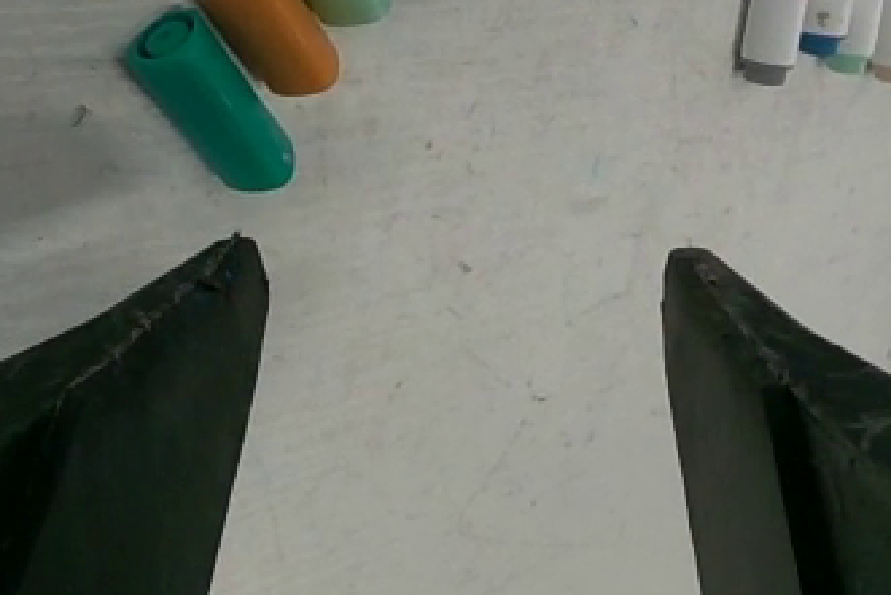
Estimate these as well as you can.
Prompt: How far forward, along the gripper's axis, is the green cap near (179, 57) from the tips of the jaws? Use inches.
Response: ~0.9 in

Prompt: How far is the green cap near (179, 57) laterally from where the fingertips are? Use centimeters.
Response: left 4.0 cm

